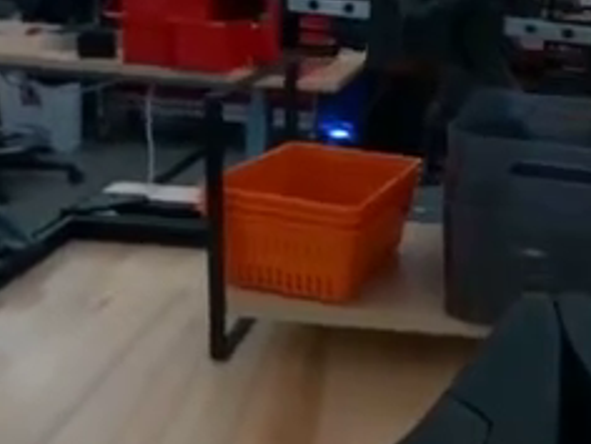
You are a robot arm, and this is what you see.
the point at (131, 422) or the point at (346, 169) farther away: The point at (346, 169)
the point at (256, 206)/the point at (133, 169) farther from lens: The point at (133, 169)
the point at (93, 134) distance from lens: 453.0 centimetres
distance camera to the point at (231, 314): 57.3 centimetres
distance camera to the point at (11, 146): 412.8 centimetres
